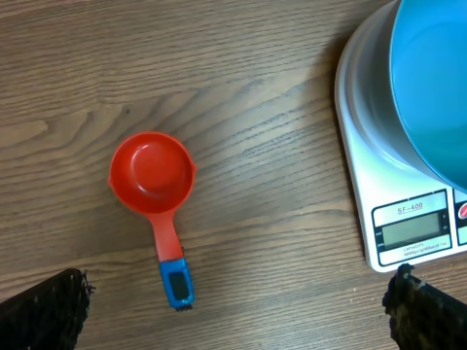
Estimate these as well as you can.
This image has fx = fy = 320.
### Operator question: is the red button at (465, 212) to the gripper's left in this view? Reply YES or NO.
NO

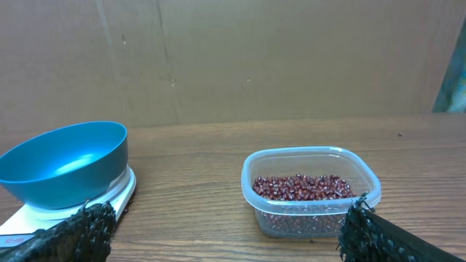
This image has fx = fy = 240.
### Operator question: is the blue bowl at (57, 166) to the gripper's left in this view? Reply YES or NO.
YES

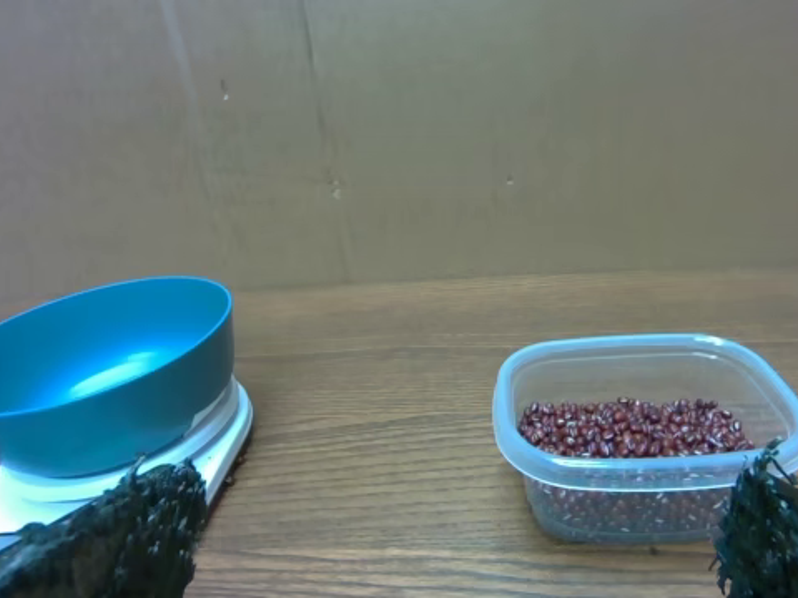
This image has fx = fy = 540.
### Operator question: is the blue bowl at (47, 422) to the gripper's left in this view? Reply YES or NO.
YES

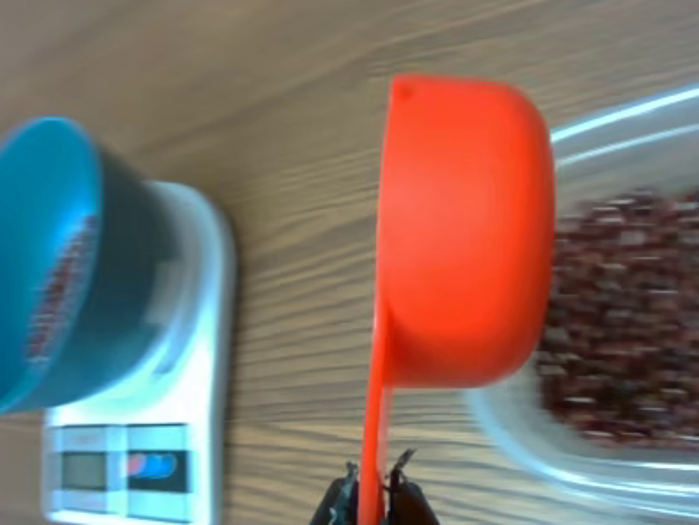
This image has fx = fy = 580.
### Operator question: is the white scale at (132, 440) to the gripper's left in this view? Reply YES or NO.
YES

